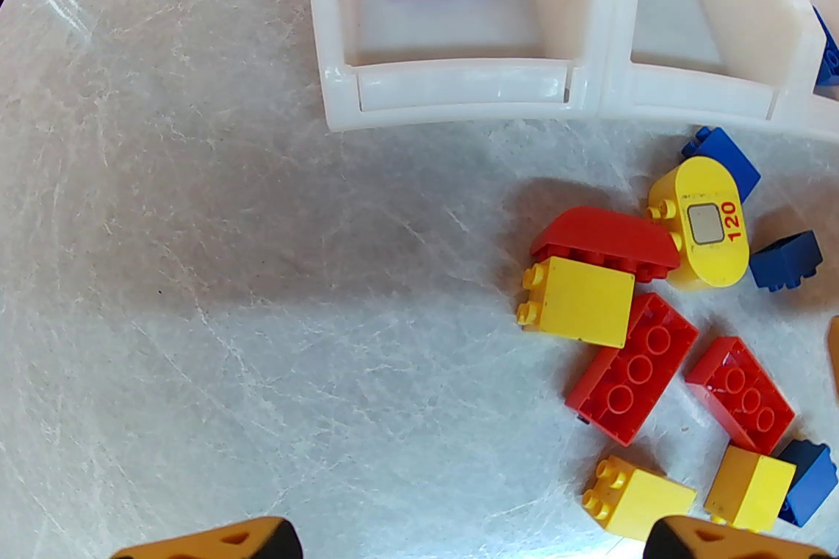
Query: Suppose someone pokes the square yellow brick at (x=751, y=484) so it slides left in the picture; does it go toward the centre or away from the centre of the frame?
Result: toward the centre
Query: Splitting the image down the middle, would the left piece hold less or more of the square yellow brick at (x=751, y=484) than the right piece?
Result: less
